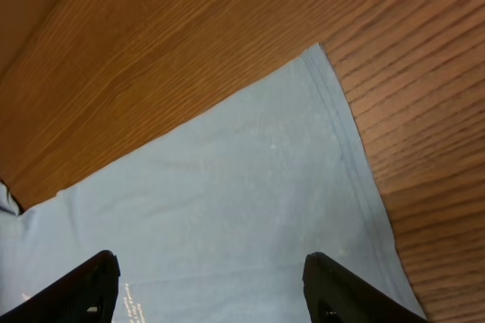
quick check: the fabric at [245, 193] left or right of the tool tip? right
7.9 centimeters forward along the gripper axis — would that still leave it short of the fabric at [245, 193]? yes
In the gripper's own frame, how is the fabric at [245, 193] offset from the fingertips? 3.0 centimeters to the right, then 5.9 centimeters down, then 14.5 centimeters forward
